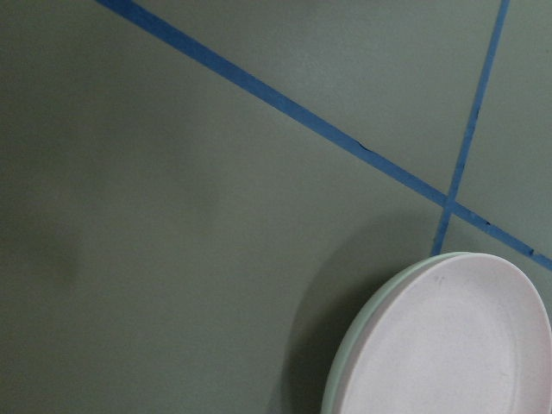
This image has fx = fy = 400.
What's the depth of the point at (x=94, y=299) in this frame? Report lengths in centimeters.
About 21 cm

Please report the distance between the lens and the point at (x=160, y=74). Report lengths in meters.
About 0.22 m

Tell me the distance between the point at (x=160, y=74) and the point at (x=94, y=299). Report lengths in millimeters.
About 124 mm

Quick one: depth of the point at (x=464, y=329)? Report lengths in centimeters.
About 32 cm

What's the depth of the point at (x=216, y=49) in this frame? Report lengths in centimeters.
About 23 cm

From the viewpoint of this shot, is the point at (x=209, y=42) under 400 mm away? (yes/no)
Yes

